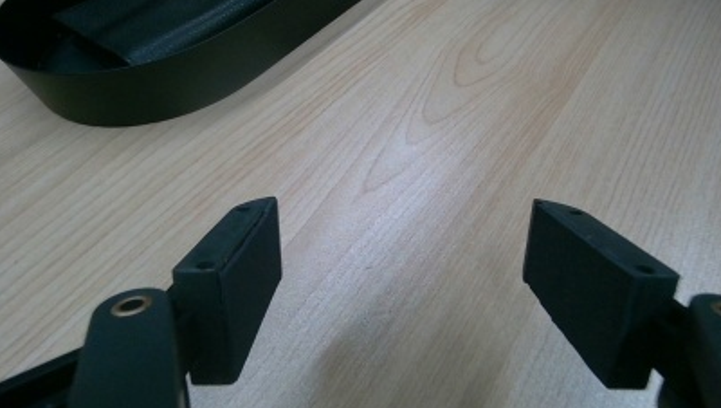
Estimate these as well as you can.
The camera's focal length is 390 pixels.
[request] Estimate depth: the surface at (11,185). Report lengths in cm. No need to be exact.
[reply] Roughly 18 cm.
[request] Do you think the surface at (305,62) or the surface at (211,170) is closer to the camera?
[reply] The surface at (211,170) is in front.
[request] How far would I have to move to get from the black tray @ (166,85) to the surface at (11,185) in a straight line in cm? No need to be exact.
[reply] Close to 8 cm.
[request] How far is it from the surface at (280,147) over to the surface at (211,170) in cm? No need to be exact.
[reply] Somewhere around 3 cm.
